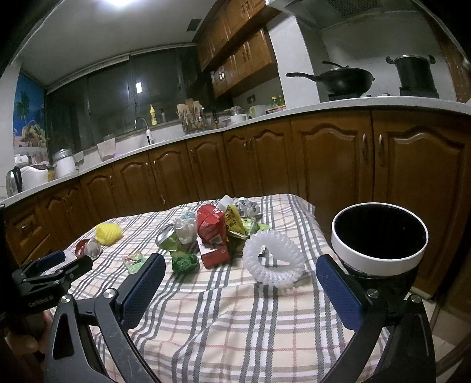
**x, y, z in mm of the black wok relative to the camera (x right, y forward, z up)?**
504, 634, 594

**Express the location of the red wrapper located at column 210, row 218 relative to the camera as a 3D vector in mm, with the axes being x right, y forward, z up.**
-50, 305, -28

